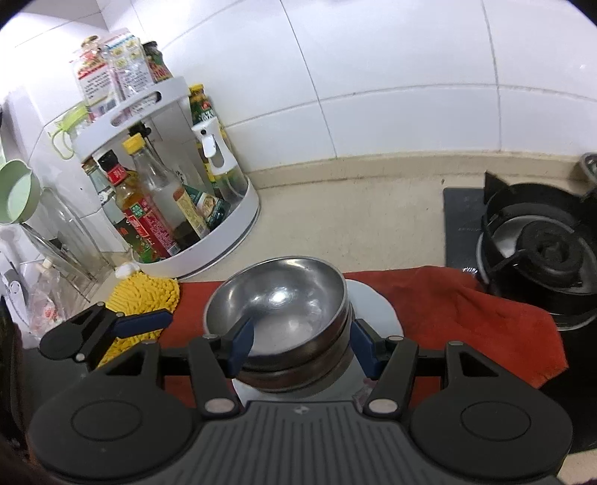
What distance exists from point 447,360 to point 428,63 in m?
0.47

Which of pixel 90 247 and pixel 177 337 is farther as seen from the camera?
pixel 90 247

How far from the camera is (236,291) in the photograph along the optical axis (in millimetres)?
216

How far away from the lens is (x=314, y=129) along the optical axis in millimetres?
512

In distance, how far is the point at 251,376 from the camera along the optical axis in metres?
0.17

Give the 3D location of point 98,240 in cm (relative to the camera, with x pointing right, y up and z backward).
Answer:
(-53.3, 4.6, -58.4)

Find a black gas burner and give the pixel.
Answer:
(540, 254)

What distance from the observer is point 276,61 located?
424 millimetres

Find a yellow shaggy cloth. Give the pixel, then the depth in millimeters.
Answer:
(143,294), 462 millimeters

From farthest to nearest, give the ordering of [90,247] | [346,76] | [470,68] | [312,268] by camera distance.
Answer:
[90,247] → [346,76] → [470,68] → [312,268]

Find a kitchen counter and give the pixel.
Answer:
[335, 231]

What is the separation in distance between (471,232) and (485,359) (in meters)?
0.33

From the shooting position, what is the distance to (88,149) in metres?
0.32

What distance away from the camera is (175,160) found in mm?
496

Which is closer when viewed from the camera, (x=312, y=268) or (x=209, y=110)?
(x=312, y=268)

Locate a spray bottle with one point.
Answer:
[220, 164]

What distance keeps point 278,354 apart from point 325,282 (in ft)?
0.22

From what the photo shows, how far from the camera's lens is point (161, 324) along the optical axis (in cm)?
22.4

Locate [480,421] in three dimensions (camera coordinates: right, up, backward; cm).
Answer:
(4.0, -3.6, -4.4)

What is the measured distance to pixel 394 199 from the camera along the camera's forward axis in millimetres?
454

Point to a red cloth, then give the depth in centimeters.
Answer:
(466, 302), 23.5 centimeters

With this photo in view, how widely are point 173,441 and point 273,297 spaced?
185 mm
